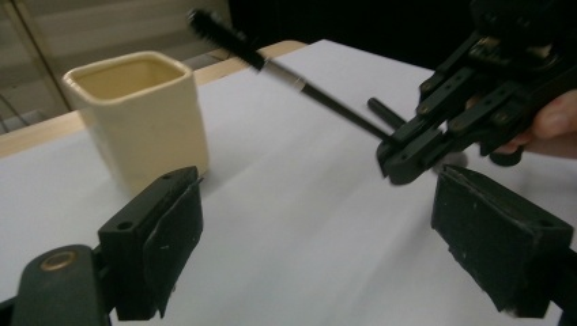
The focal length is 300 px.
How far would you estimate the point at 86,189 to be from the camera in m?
0.28

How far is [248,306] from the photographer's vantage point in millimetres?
203

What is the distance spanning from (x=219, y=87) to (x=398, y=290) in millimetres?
372

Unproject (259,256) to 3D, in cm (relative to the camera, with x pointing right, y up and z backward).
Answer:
(-2.3, -7.4, -23.4)

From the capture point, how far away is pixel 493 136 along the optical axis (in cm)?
16.7

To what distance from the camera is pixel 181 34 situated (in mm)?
1536

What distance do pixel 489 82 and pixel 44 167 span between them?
0.41 metres

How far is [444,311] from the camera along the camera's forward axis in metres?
0.20

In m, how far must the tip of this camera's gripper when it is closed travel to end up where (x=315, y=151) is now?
0.23

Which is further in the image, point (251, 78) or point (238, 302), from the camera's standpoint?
point (251, 78)

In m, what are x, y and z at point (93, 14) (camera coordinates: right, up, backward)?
(-0.800, 0.611, -1.200)

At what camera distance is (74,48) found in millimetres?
1200

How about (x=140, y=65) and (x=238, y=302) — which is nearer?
(x=238, y=302)

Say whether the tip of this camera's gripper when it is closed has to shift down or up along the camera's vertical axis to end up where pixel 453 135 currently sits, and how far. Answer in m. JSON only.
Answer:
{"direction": "up", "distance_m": 0.023}

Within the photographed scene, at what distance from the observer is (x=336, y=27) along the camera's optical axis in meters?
1.17

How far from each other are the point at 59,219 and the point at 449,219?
0.30 meters

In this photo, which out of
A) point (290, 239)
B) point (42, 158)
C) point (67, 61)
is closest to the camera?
point (290, 239)

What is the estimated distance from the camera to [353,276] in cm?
22.2

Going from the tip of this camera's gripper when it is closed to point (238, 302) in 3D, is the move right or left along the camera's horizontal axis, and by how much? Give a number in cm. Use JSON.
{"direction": "left", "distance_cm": 4.5}

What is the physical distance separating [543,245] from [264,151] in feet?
0.95

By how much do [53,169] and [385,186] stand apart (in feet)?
1.13

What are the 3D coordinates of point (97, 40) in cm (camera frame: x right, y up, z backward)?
(-81.5, 52.5, -124.8)

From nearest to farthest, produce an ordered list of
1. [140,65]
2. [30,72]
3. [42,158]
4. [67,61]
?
1. [140,65]
2. [42,158]
3. [30,72]
4. [67,61]

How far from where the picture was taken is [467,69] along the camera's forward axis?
19.8 cm

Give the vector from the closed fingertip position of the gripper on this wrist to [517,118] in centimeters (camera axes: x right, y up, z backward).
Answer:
(11.7, 3.1, -5.0)

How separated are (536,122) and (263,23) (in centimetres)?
140.0

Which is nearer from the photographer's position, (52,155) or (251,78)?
(52,155)
